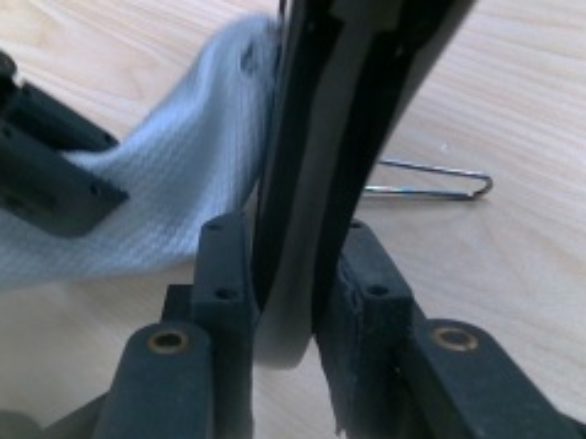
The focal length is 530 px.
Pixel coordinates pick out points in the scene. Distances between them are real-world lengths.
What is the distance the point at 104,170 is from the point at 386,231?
4.13 inches

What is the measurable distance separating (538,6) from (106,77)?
21.3cm

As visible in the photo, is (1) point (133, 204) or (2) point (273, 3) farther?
(2) point (273, 3)

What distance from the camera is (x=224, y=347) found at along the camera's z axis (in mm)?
76

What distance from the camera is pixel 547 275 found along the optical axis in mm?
190

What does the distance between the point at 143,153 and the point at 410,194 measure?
0.107 meters

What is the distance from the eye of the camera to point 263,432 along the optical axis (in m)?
0.163

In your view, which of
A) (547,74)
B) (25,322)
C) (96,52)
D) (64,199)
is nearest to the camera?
(64,199)

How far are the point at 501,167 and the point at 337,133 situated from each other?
16.7 cm

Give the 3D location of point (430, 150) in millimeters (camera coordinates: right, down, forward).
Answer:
(55, -28, 223)

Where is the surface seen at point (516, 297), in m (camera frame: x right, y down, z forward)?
(0.073, 0.026, 0.185)

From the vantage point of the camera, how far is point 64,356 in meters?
0.179

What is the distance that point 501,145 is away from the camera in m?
0.223

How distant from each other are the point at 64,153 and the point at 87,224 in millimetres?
22

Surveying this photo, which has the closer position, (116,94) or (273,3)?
(116,94)

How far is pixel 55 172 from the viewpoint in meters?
0.136

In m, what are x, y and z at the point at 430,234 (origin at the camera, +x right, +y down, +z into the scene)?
(0.049, 0.005, 0.201)

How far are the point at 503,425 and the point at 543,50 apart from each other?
23.5 cm

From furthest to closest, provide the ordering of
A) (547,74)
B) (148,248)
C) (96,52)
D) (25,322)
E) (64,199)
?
(96,52)
(547,74)
(25,322)
(148,248)
(64,199)

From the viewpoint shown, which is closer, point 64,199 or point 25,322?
point 64,199

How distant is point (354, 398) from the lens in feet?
0.260

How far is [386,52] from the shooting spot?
0.058m

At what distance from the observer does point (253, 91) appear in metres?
0.165
